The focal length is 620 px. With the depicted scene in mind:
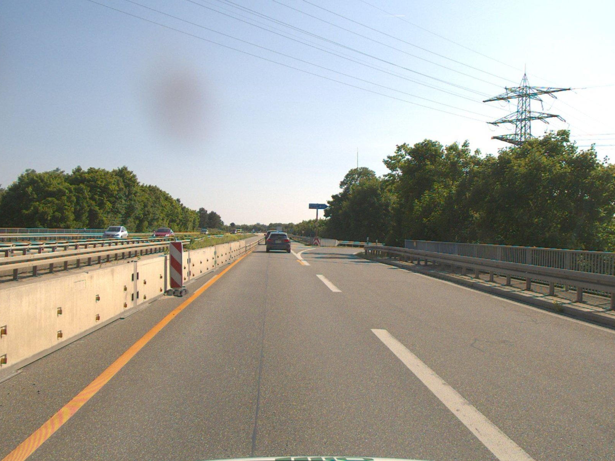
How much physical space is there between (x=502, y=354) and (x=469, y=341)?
844mm

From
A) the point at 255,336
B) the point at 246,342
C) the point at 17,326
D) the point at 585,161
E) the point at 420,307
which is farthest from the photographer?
the point at 585,161

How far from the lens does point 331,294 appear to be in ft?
48.9

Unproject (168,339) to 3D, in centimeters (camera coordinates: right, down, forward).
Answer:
(-193, 144, 860)

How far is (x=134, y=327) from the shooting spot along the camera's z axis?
9.58 meters

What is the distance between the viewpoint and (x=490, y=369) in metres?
7.05

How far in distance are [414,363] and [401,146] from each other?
46047mm

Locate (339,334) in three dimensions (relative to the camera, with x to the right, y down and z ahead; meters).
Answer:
(0.47, 1.46, 9.14)

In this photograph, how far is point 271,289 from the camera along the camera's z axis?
16.0m

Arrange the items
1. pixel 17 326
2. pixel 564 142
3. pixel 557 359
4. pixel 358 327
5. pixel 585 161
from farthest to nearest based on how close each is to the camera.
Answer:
1. pixel 564 142
2. pixel 585 161
3. pixel 358 327
4. pixel 557 359
5. pixel 17 326

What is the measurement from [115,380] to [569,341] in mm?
6256

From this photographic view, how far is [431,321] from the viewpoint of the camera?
10734 millimetres

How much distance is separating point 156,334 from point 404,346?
353 centimetres

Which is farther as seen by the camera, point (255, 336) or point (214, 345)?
point (255, 336)

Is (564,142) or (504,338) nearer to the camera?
(504,338)

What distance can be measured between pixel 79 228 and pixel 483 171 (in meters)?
59.6

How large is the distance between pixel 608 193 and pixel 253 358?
24690mm

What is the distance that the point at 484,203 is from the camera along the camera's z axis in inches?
1073

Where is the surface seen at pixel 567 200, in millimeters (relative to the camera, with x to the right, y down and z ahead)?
(10560, -1170, 25486)

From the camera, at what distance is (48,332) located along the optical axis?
23.8ft

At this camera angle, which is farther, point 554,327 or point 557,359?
point 554,327

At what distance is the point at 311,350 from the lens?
7837mm

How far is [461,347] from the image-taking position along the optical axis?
8354 millimetres
